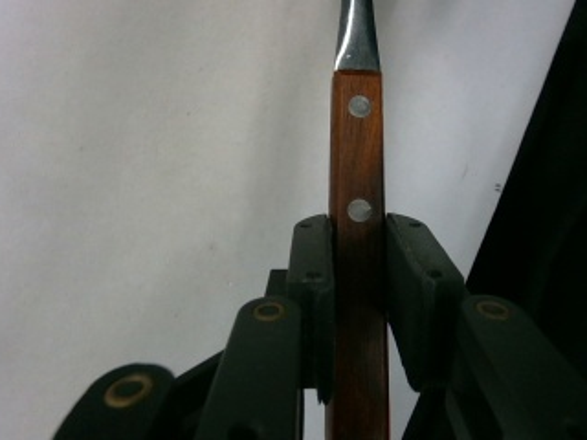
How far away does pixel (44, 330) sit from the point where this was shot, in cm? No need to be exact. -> Roughly 14 cm.
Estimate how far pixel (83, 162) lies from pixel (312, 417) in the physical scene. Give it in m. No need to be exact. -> My estimate is 0.12 m.
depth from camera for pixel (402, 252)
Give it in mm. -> I'd say 78 mm.
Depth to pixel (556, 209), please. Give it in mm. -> Maybe 195 mm.
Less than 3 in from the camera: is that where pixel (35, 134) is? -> no
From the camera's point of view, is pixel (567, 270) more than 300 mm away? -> no
